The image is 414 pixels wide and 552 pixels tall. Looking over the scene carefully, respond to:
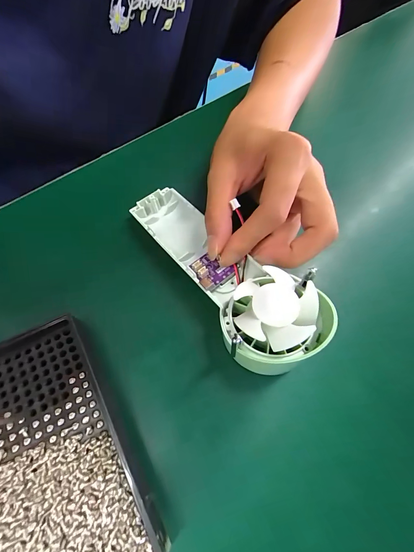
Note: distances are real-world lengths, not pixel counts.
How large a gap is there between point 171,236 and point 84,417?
14.3 cm

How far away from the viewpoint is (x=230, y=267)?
0.589 feet

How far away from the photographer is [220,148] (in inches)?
7.77

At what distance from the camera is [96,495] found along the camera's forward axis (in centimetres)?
12.7

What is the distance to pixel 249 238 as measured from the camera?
0.566 ft

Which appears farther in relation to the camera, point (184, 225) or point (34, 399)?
point (184, 225)

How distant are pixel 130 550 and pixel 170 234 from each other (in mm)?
194

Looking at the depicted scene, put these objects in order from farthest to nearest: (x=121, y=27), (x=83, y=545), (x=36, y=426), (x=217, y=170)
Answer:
(x=121, y=27), (x=217, y=170), (x=36, y=426), (x=83, y=545)

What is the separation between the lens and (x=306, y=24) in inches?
10.87

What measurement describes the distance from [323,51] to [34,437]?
41.6 cm

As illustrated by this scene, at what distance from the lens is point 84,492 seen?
12.7 centimetres

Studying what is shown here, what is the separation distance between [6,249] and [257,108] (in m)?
0.240

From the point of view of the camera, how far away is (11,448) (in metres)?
0.140

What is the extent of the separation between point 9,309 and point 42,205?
0.325ft

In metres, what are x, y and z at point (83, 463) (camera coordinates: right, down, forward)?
(-0.064, 0.097, 0.135)

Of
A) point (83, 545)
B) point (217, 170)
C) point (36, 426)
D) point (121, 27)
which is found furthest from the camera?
point (121, 27)

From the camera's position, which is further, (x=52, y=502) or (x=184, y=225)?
(x=184, y=225)

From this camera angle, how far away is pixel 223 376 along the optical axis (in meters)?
0.179

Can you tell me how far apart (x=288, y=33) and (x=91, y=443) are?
0.399 m

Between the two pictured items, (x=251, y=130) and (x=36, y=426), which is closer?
(x=36, y=426)

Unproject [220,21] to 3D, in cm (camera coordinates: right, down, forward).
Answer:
(1.3, -25.1, 25.6)

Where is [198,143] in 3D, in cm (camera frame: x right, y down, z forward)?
(-1.0, -14.8, 29.0)

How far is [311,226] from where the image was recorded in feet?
0.535
